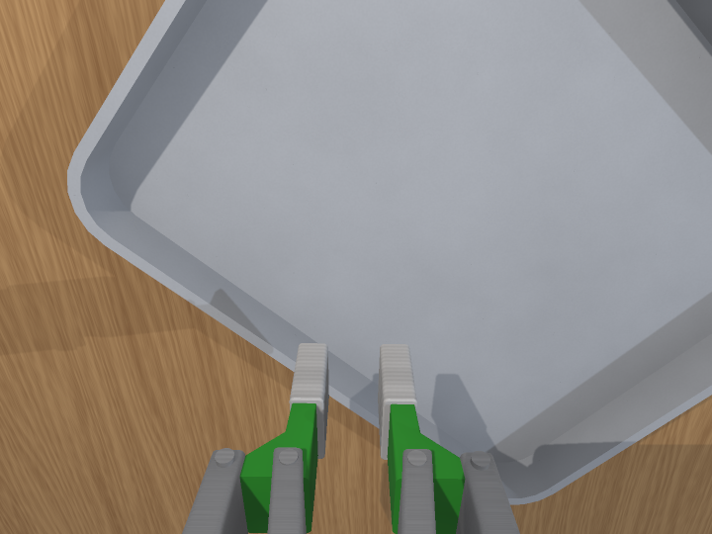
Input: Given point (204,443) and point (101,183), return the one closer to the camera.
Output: point (101,183)
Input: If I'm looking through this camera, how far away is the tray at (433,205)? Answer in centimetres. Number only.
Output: 19.7
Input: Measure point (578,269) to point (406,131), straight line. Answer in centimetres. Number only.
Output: 9.1
